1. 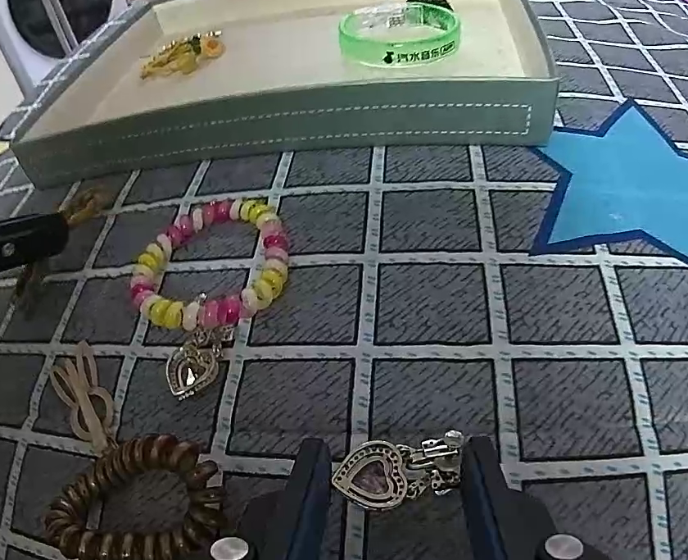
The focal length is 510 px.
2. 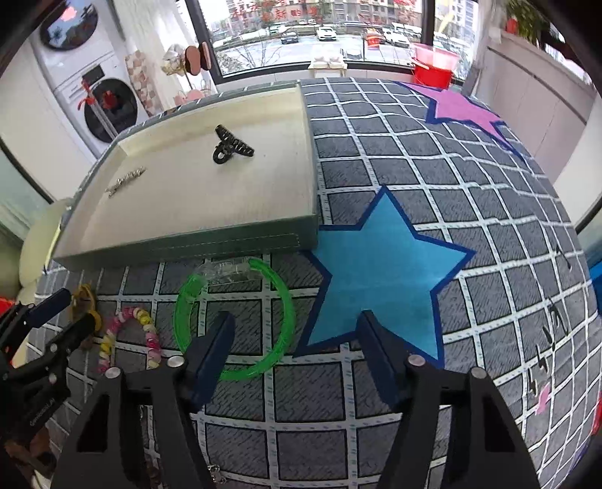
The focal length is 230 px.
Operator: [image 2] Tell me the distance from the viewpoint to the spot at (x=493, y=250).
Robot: 5.0 inches
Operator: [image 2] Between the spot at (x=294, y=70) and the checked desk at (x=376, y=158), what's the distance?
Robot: 72.2 inches
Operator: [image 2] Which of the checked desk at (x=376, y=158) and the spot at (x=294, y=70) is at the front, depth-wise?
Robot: The checked desk at (x=376, y=158)
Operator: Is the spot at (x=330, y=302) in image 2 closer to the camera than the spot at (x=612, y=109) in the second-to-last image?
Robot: Yes
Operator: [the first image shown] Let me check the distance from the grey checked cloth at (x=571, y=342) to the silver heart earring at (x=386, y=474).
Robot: 2.8 inches
